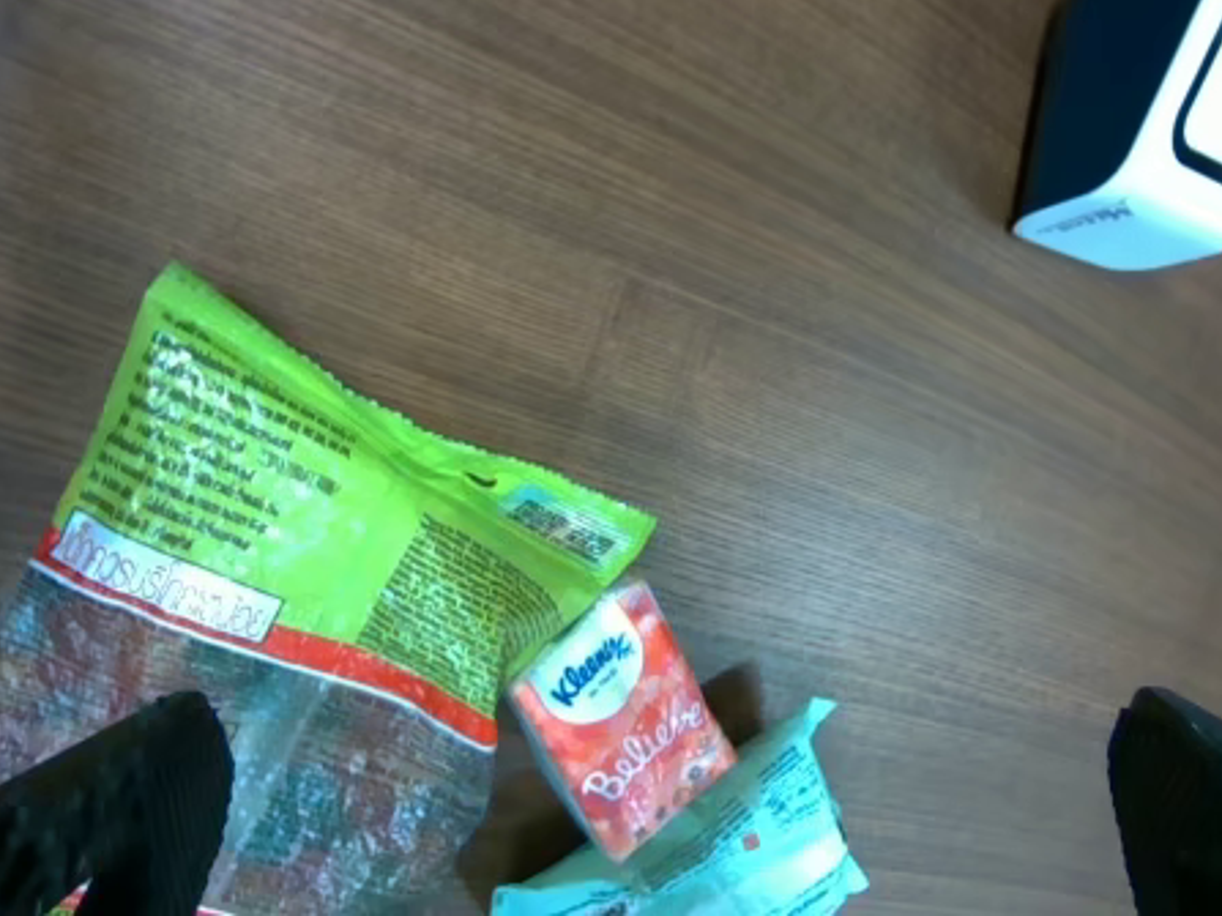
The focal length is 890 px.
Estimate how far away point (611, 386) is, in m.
0.284
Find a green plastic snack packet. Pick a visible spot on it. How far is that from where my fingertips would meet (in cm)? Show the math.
Where the fingertips would meet: pixel (666, 739), depth ≈ 9.5 cm
Green plastic snack packet: pixel (304, 561), depth ≈ 20.7 cm
Ahead = object depth − fingertip depth = 20.7 − 9.5 = 11.2 cm
Right of the fingertips ≈ -8.6 cm
Down from the fingertips ≈ -0.2 cm
Distance = √(ahead² + right² + down²) = √(11.2² + (-8.6)² + (-0.2)²) = 14.1 cm
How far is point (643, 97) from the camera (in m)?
0.281
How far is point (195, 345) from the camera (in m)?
0.199
